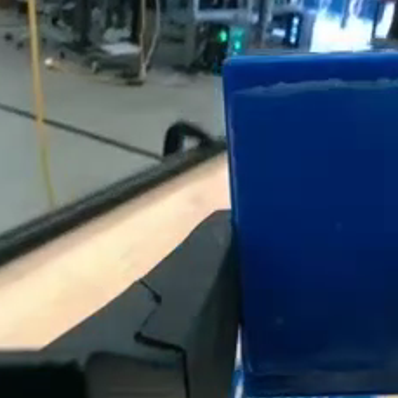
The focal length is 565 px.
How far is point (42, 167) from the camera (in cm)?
280.5
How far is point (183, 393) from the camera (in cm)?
6.1
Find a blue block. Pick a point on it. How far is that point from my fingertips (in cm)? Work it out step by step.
Where the fingertips would meet: at (329, 233), depth ≈ 11.0 cm
Blue block: at (334, 225), depth ≈ 9.3 cm
Forward = object depth - fingertip depth = 9.3 - 11.0 = -1.7 cm
Right of the fingertips ≈ -0.1 cm
Down from the fingertips ≈ -0.4 cm
Straight-line distance = √(forward² + right² + down²) = √((-1.7)² + (-0.1)² + (-0.4)²) = 1.7 cm
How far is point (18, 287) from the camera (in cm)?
47.5
